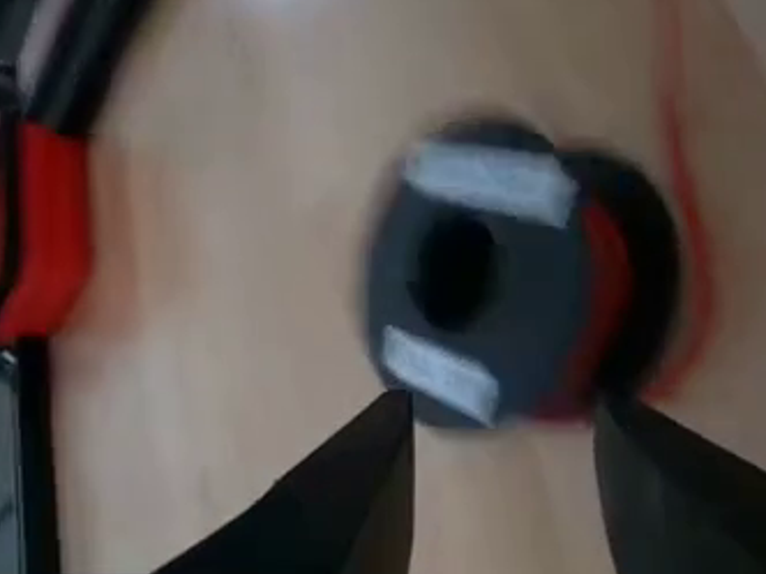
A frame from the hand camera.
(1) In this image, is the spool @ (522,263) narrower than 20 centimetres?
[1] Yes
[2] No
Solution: 1
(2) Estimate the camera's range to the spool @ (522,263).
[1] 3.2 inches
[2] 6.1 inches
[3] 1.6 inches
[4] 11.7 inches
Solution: 2
